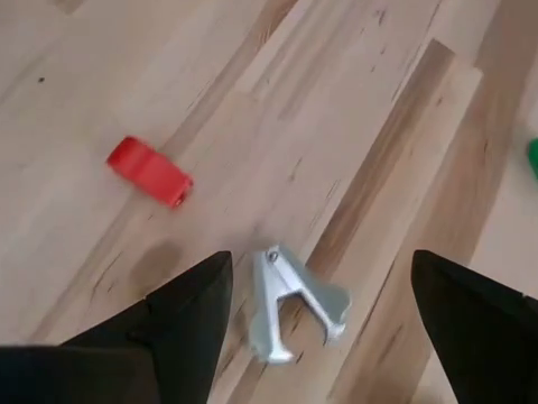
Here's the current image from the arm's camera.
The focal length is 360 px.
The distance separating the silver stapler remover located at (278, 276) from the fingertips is 0.07 m.
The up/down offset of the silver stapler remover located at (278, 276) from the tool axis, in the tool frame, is 0.04 m down.
